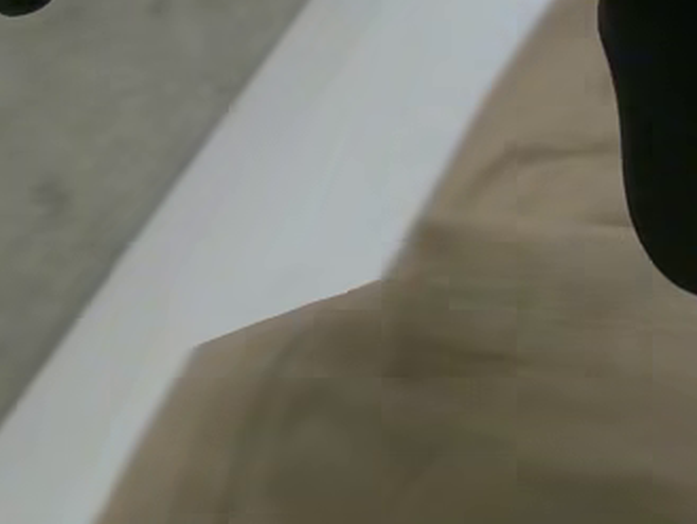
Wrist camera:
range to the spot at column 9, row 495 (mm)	449
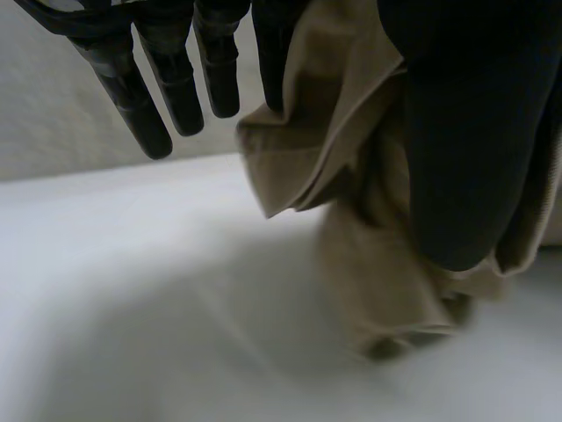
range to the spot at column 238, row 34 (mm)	640
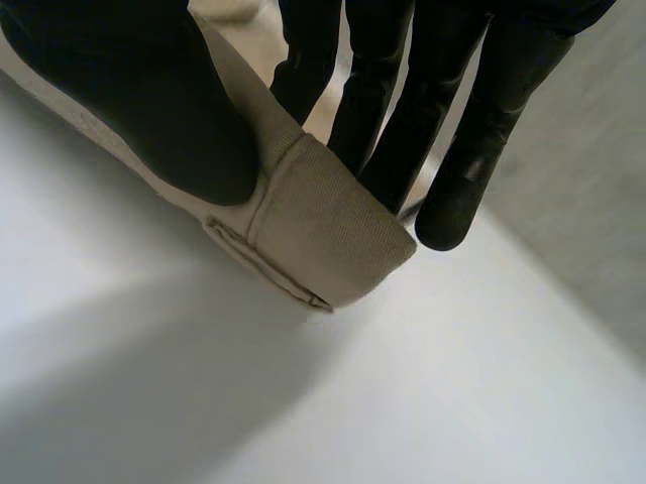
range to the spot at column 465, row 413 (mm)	267
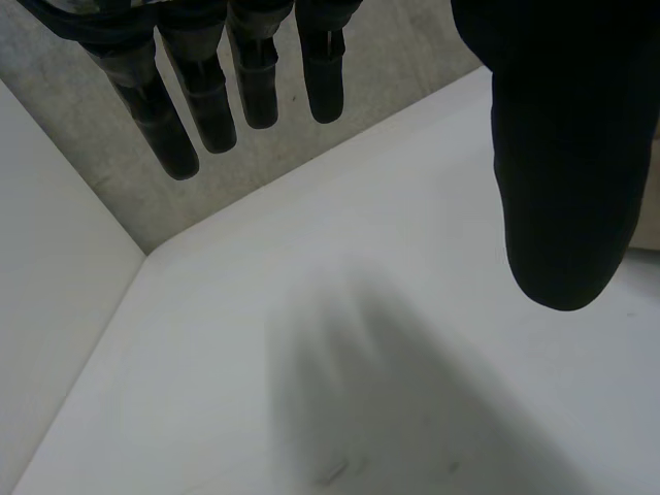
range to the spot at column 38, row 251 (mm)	470
